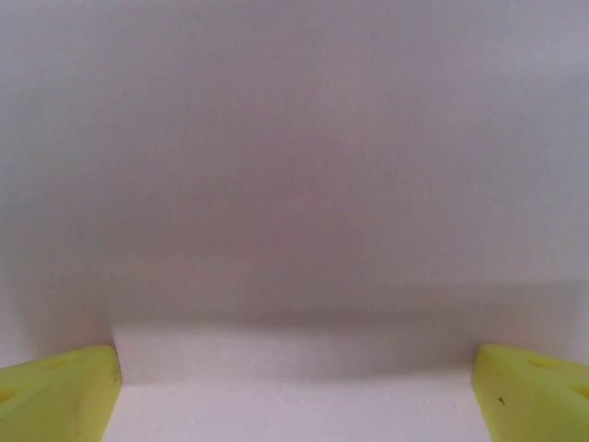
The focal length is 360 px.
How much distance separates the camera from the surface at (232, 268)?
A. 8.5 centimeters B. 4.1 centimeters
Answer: A
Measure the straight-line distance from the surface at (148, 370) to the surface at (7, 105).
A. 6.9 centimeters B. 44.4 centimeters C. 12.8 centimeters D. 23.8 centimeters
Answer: A
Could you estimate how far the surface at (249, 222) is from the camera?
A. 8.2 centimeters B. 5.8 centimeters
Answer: A
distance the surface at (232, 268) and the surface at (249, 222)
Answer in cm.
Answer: 1.2 centimeters
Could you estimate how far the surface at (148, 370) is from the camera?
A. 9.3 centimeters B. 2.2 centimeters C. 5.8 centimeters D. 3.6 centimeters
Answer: A
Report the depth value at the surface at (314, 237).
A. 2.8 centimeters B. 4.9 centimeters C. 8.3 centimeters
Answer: C
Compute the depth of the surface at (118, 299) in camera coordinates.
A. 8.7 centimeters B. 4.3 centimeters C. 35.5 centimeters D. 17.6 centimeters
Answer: A
